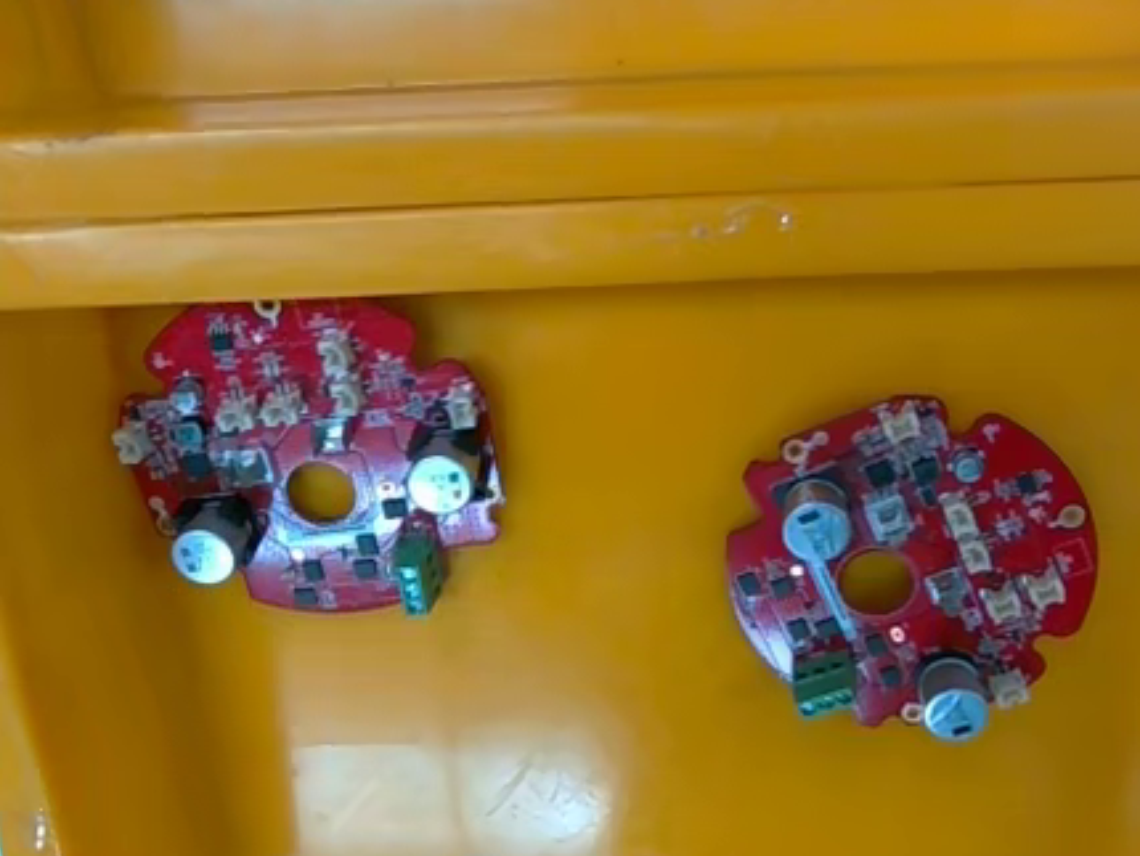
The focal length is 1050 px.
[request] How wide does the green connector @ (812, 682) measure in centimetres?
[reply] Roughly 1.6 centimetres.
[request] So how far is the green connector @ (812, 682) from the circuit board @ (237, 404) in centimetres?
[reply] Roughly 16.1 centimetres.
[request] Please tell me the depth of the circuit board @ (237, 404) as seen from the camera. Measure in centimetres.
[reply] Roughly 24.7 centimetres.
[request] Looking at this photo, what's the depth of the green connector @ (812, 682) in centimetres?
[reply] Roughly 27.4 centimetres.
